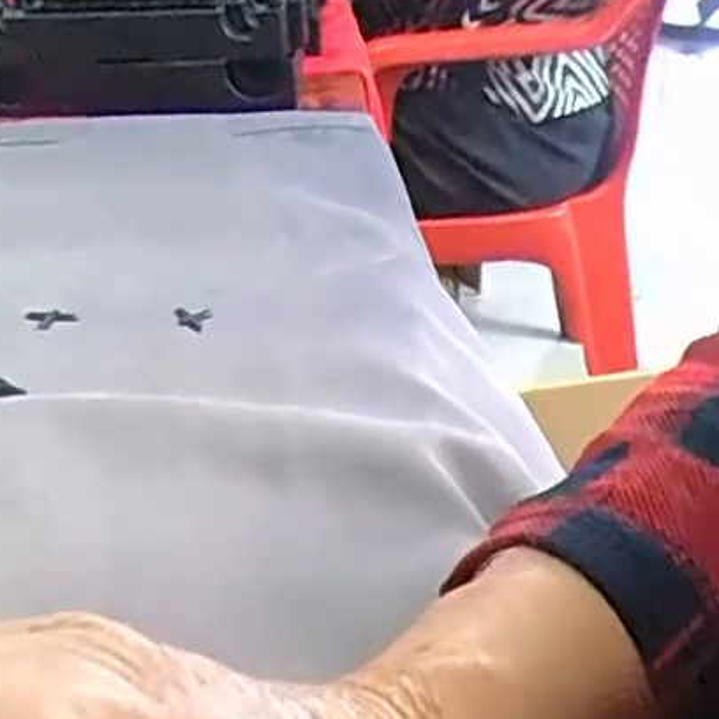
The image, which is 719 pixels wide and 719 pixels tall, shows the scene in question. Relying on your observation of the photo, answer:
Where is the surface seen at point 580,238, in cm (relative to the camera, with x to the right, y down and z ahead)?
(22.2, -12.1, 111.9)

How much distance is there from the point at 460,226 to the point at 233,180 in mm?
514

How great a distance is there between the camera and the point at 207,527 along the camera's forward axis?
34.0 cm

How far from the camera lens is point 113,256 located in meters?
0.495

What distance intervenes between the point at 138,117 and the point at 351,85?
0.452 ft

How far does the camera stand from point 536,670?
18.7 cm

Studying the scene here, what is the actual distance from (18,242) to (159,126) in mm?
159

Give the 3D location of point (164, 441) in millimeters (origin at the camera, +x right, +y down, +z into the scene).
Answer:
(-63, 26, 368)

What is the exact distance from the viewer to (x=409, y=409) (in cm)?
37.6

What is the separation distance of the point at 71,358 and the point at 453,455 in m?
0.160

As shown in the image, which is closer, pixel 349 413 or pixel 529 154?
pixel 349 413

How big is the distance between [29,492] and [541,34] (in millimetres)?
681

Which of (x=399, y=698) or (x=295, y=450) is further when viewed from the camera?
(x=295, y=450)

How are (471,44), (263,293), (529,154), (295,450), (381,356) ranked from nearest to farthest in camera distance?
(295,450) → (381,356) → (263,293) → (471,44) → (529,154)

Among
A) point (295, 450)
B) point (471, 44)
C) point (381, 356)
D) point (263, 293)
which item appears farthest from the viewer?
point (471, 44)

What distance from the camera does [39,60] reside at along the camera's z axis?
0.659 m

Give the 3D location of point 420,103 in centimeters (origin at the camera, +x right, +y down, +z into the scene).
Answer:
(5.2, -22.1, 96.3)

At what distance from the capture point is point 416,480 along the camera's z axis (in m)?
0.344

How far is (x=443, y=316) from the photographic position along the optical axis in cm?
45.5

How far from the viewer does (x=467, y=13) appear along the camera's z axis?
2.975 ft

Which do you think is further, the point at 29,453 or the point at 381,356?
the point at 381,356

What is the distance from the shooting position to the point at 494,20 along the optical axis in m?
0.904

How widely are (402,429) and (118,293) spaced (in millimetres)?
165
